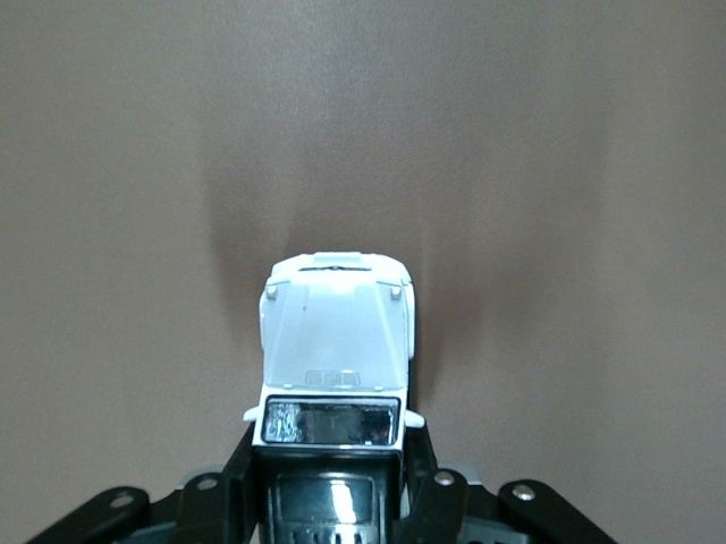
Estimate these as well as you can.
Input: Depth to the point at 239,390, please.
Output: 17.3 centimeters
Input: Could you work out the distance between the point at 254,278 and the point at 239,390?
Output: 4.6 centimeters
Input: depth from camera for the point at 157,120
Output: 15.4 centimeters
Input: How far away from the viewer does the point at 38,60 sit?
Output: 15.1 centimeters
Input: If I'm looking through this camera, how far away is the point at 254,278?
Output: 16.4 centimeters
